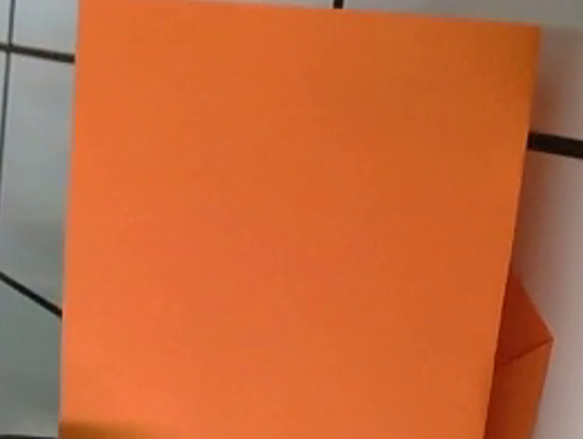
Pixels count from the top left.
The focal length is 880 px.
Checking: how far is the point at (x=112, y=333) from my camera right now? around 7.4 in
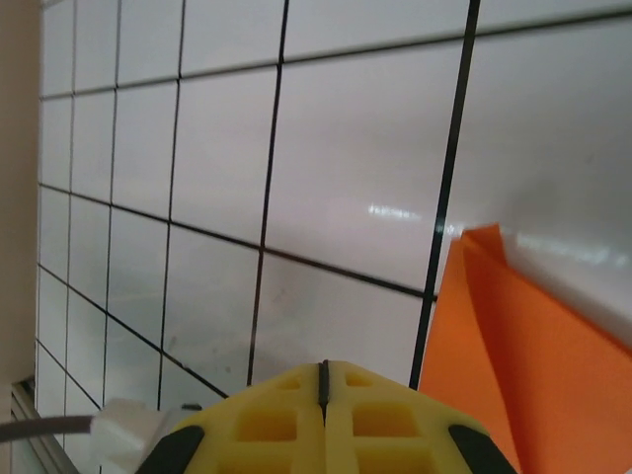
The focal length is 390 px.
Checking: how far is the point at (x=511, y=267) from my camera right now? around 5.4 in
